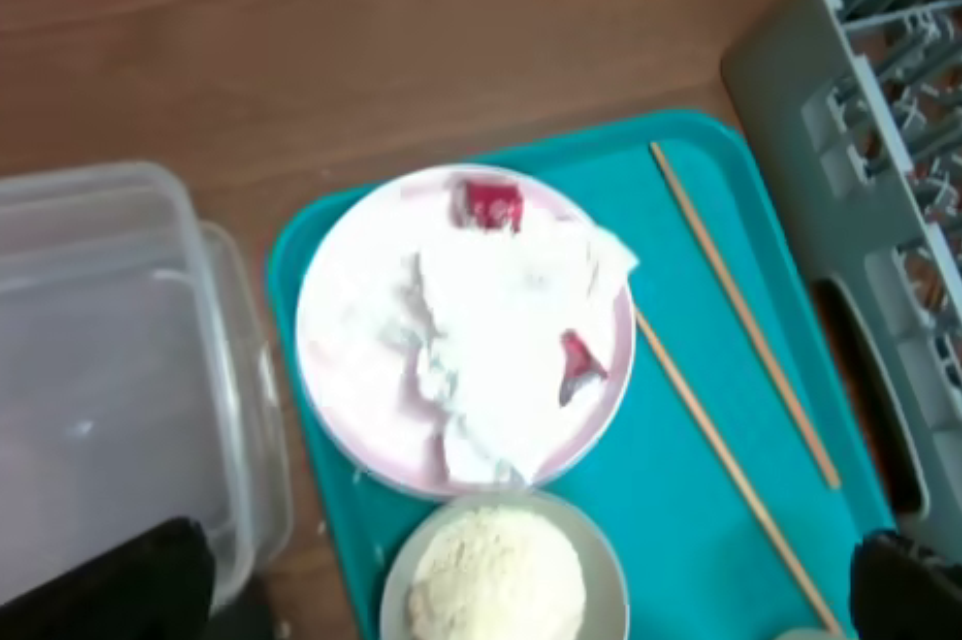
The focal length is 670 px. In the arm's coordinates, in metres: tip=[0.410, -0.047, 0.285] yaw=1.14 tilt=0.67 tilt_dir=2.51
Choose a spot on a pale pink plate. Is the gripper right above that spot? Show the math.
Pale pink plate: at (374, 416)
Going straight down, the gripper lands at: (454, 484)
Error right in the picture: about -0.042 m
Error up in the picture: about 0.035 m
Picture right, in the arm's axes = (cos(yaw), sin(yaw)) = (cos(1.14), sin(1.14)) = (0.418, 0.909)
Picture up, in the arm's axes = (-sin(yaw), cos(yaw)) = (-0.909, 0.418)
Move = error right * picture right + error up * picture up = -0.042 * (0.418, 0.909) + 0.035 * (-0.909, 0.418) = (-0.049, -0.024) m
New position = tip + move = (0.410, -0.047) + (-0.049, -0.024) = (0.361, -0.071) m
Distance to move = sqrt((-0.049)^2 + (-0.024)^2) = 0.055 m
Lined up (within 0.02 m)? 0.055 >= 0.02, so no
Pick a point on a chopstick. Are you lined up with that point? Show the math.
Chopstick: at (663, 164)
Going straight down, the gripper lands at: (454, 484)
Error right in the picture: about 0.129 m
Error up in the picture: about 0.197 m
Picture right, in the arm's axes = (cos(yaw), sin(yaw)) = (cos(1.14), sin(1.14)) = (0.418, 0.909)
Picture up, in the arm's axes = (-sin(yaw), cos(yaw)) = (-0.909, 0.418)
Move = error right * picture right + error up * picture up = 0.129 * (0.418, 0.909) + 0.197 * (-0.909, 0.418) = (-0.125, 0.200) m
New position = tip + move = (0.410, -0.047) + (-0.125, 0.200) = (0.285, 0.153) m
Distance to move = sqrt((-0.125)^2 + 0.200^2) = 0.236 m
Lined up (within 0.02 m)? 0.236 >= 0.02, so no
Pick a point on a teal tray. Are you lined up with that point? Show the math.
Teal tray: at (713, 593)
Going straight down, the gripper lands at: (454, 484)
Error right in the picture: about 0.152 m
Error up in the picture: about -0.063 m
Picture right, in the arm's axes = (cos(yaw), sin(yaw)) = (cos(1.14), sin(1.14)) = (0.418, 0.909)
Picture up, in the arm's axes = (-sin(yaw), cos(yaw)) = (-0.909, 0.418)
Move = error right * picture right + error up * picture up = 0.152 * (0.418, 0.909) + (-0.063) * (-0.909, 0.418) = (0.121, 0.112) m
New position = tip + move = (0.410, -0.047) + (0.121, 0.112) = (0.531, 0.065) m
Distance to move = sqrt(0.121^2 + 0.112^2) = 0.165 m
Lined up (within 0.02 m)? 0.165 >= 0.02, so no
